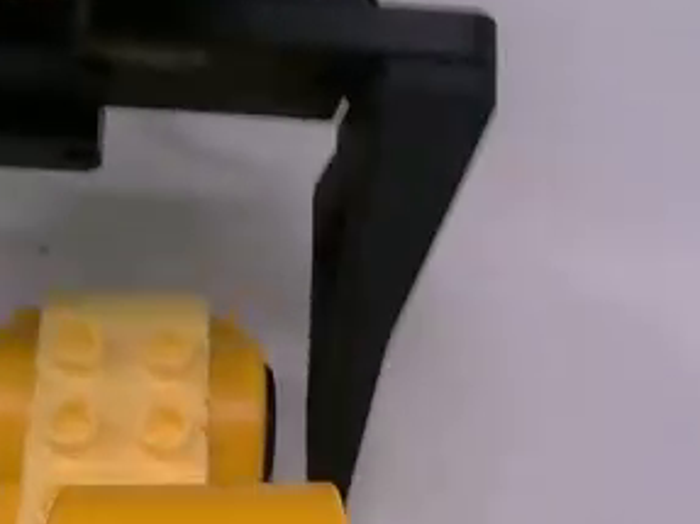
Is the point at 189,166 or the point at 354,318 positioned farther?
the point at 189,166

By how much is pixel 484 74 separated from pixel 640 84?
0.555ft

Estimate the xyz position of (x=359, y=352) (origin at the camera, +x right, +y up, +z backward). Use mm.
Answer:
(1, -15, -163)

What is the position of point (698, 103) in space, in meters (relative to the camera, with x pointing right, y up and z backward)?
(0.105, 0.048, -0.313)

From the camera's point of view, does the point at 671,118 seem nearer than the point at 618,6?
Yes

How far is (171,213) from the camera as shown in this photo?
0.245 m

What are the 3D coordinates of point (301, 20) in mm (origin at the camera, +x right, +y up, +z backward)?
(-8, 38, -156)

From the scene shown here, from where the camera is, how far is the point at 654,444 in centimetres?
23.1

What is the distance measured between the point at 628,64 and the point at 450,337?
129 millimetres

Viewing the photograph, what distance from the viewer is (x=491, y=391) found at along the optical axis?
231 millimetres

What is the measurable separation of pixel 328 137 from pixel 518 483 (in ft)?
0.360

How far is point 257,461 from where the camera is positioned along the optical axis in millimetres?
177

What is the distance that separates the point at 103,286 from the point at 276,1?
98 mm

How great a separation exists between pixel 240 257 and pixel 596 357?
90 mm

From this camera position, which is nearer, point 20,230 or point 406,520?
point 406,520

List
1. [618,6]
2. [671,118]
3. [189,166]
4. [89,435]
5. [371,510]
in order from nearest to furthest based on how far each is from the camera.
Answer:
[89,435], [371,510], [189,166], [671,118], [618,6]

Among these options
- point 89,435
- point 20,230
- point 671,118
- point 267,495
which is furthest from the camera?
point 671,118

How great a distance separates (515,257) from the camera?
10.20 inches

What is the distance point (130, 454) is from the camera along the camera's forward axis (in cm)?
15.9

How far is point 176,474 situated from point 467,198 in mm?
135

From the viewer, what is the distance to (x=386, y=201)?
0.159 metres

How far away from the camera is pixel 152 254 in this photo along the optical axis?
0.772 ft

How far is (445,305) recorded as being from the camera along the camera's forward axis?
244mm
